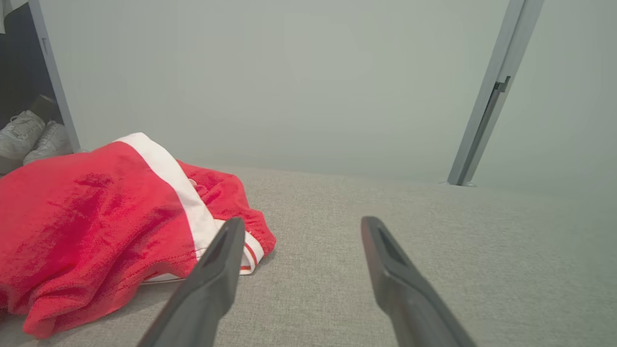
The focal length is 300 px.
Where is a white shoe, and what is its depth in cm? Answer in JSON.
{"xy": [13, 141], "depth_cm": 104.6}
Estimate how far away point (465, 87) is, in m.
0.642
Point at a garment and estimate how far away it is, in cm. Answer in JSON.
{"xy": [96, 222], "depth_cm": 21.3}
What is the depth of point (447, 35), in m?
0.591
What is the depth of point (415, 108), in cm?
67.0
